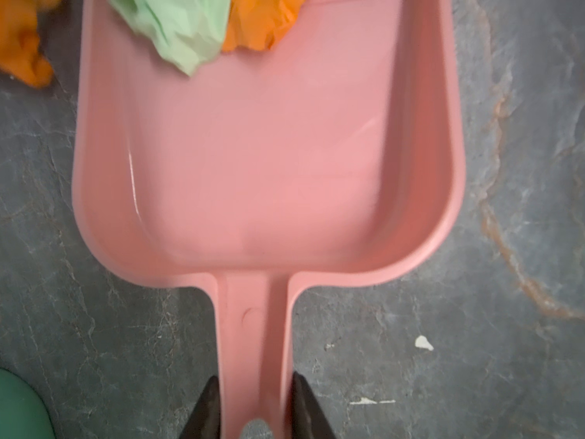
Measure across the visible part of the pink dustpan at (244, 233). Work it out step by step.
Physical size ≈ 12.5 cm
Opposite edges: (81, 233), (447, 233)
Size in pixels = 447 - 81 = 366 px
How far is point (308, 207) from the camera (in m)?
0.124
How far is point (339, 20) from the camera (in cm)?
11.5
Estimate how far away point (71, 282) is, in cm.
16.0
